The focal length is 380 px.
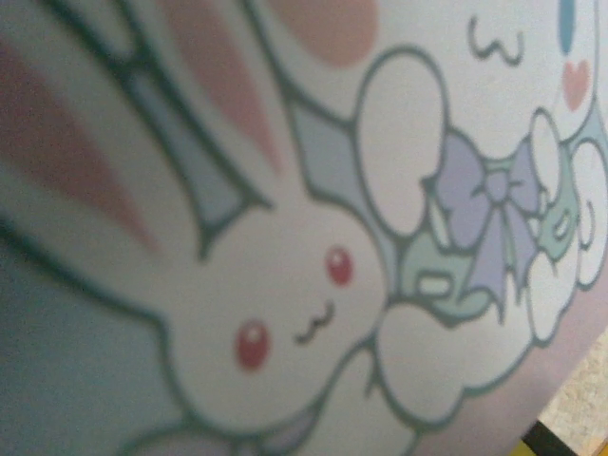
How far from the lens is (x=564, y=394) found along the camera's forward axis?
1.028ft

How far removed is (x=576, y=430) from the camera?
34.1 cm

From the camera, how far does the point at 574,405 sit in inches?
13.06

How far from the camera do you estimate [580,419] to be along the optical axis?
1.145 feet

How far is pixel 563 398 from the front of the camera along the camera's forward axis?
31.2cm
